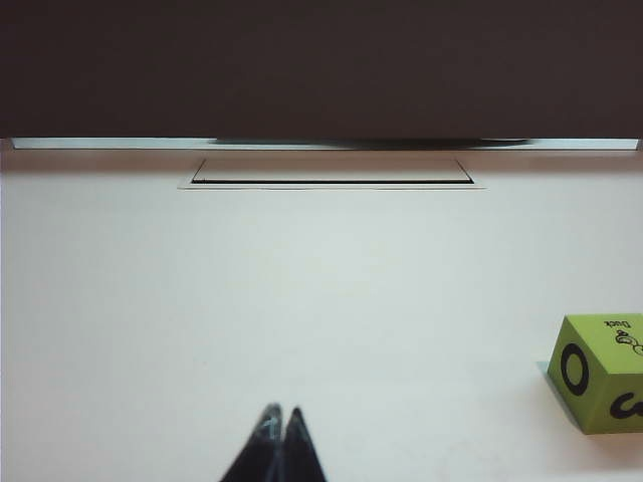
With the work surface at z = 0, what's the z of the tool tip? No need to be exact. 153 mm
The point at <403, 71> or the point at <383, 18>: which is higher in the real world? The point at <383, 18>
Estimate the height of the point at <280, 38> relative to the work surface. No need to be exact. 164 mm
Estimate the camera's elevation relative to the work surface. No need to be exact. 234 mm
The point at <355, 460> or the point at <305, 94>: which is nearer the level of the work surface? The point at <355, 460>
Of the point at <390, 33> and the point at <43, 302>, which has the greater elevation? The point at <390, 33>
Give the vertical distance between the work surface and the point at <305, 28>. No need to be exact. 177 mm
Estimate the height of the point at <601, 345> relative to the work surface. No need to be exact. 50 mm
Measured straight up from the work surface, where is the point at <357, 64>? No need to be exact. 132 mm
